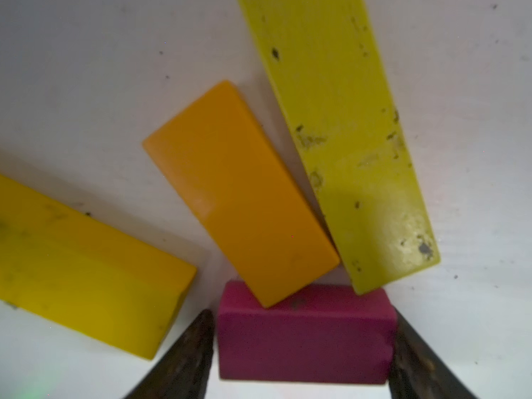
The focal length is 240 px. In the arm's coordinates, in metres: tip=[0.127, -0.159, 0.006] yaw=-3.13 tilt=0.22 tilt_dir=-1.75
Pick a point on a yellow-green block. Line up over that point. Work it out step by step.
Yellow-green block: at (304, 8)
Going straight down, the gripper lands at: (295, 316)
Gap right in the picture ≈ 0.002 m
Gap up in the picture ≈ 0.098 m
Picture right, in the arm's axes = (cos(yaw), sin(yaw)) = (cos(-3.13), sin(-3.13)) = (-1.000, -0.012)
Picture up, in the arm's axes = (-sin(yaw), cos(yaw)) = (0.012, -1.000)
Move = gap right × picture right + gap up × picture up = 0.002 × (-1.000, -0.012) + 0.098 × (0.012, -1.000) = (-0.001, -0.098) m
New position = tip + move = (0.127, -0.159) + (-0.001, -0.098) = (0.126, -0.257) m
Length of the move = √((-0.001)² + (-0.098)²) = 0.098 m
Lined up already (within 0.02 m)? 0.098 ≥ 0.02, so no
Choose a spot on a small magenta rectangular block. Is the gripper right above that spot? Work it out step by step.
Small magenta rectangular block: at (323, 337)
Going straight down, the gripper lands at: (295, 316)
Gap right in the picture ≈ 0.008 m
Gap up in the picture ≈ 0.006 m (measured parallel to the ground, though from here the point appears below the landing spot)
Picture right, in the arm's axes = (cos(yaw), sin(yaw)) = (cos(-3.13), sin(-3.13)) = (-1.000, -0.012)
Picture up, in the arm's axes = (-sin(yaw), cos(yaw)) = (0.012, -1.000)
Move = gap right × picture right + gap up × picture up = 0.008 × (-1.000, -0.012) + 0.006 × (0.012, -1.000) = (-0.008, -0.006) m
New position = tip + move = (0.127, -0.159) + (-0.008, -0.006) = (0.119, -0.165) m
Length of the move = √((-0.008)² + (-0.006)²) = 0.010 m
Lined up (within 0.02 m)? 0.010 < 0.02, so yes
